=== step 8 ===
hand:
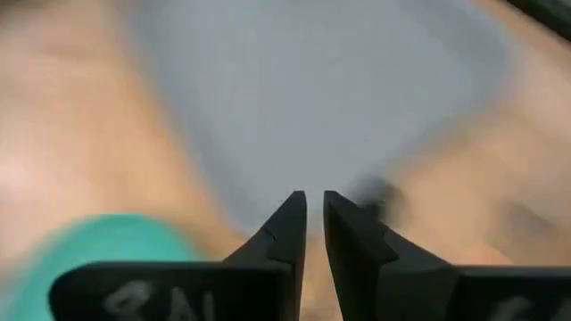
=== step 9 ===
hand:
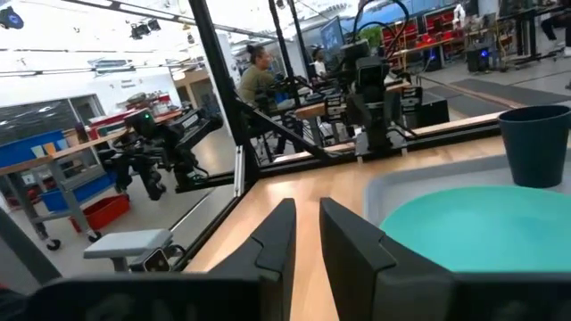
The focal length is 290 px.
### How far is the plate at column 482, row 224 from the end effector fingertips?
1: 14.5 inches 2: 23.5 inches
1

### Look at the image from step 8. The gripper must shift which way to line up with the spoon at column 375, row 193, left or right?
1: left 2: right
2

